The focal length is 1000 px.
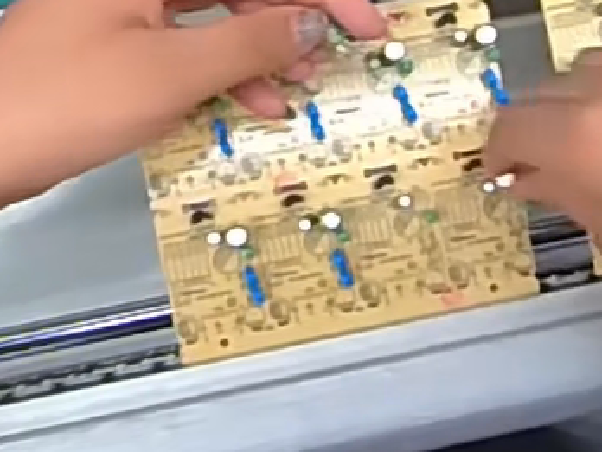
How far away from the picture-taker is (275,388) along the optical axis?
1.210 feet

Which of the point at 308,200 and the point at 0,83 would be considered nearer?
the point at 0,83

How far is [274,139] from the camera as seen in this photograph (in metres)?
0.377

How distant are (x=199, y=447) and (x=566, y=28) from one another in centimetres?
20.8

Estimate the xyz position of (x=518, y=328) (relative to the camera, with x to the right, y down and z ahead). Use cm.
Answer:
(8.1, 3.8, 37.0)

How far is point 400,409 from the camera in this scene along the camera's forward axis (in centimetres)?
37.2

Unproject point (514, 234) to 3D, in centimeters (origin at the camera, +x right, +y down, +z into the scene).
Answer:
(8.2, 0.3, 38.2)

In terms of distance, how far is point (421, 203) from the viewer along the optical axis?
15.00 inches

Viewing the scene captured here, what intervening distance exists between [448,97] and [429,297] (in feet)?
0.250

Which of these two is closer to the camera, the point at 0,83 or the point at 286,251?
the point at 0,83

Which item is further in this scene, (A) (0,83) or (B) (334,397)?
(B) (334,397)

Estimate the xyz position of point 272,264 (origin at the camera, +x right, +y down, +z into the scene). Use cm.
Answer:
(-1.0, 1.4, 38.0)

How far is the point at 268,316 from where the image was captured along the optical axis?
38.1 centimetres

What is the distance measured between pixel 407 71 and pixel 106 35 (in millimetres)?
143

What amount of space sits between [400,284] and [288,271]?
4.3cm

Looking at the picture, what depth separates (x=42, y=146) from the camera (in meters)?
0.274

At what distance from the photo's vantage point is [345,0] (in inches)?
11.72

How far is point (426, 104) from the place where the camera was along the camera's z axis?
1.241ft

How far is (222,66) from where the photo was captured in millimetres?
280

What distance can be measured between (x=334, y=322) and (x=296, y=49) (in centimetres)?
12.7

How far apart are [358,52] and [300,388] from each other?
0.127 metres
